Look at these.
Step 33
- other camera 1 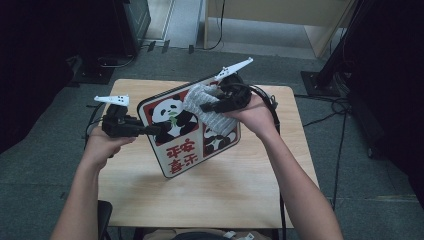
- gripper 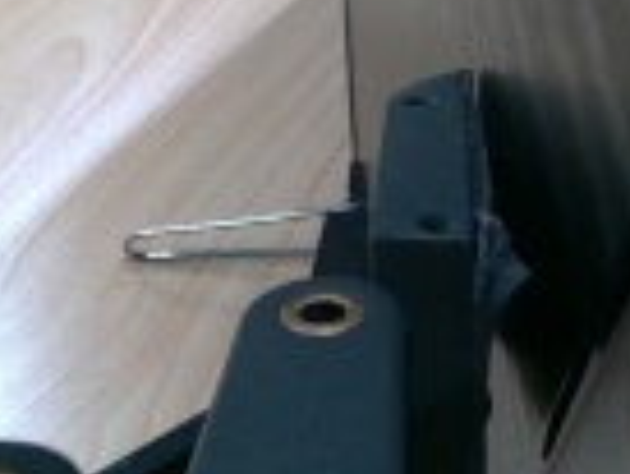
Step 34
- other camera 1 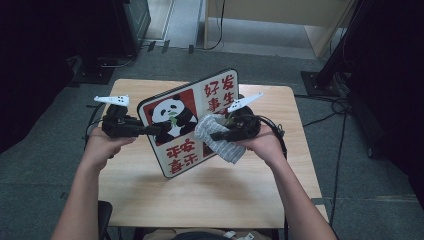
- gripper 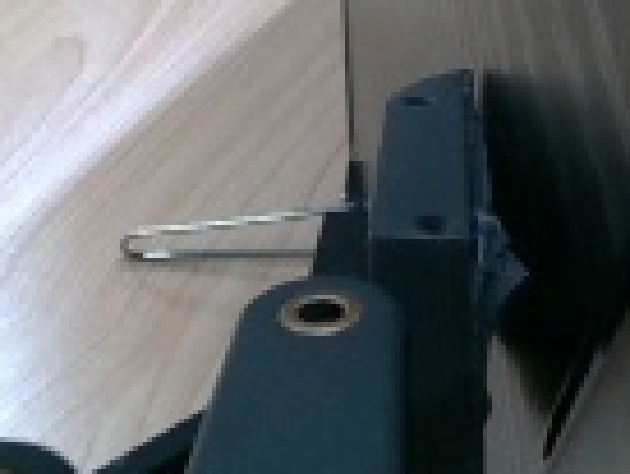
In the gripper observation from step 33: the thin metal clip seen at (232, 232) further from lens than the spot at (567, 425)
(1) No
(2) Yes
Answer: 2
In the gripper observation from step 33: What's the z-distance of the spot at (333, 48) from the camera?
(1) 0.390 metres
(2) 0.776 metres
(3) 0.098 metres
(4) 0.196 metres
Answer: 1
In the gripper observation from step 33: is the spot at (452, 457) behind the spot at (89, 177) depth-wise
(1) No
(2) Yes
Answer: 1
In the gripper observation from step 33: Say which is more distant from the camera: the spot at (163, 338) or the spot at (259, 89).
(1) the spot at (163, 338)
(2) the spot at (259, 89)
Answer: 2
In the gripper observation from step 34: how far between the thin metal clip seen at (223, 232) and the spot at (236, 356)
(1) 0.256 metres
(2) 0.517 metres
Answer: 1
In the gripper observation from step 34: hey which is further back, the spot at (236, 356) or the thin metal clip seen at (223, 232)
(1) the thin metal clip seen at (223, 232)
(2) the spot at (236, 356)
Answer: 1
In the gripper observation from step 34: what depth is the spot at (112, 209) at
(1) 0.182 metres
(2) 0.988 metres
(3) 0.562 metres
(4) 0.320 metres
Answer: 4
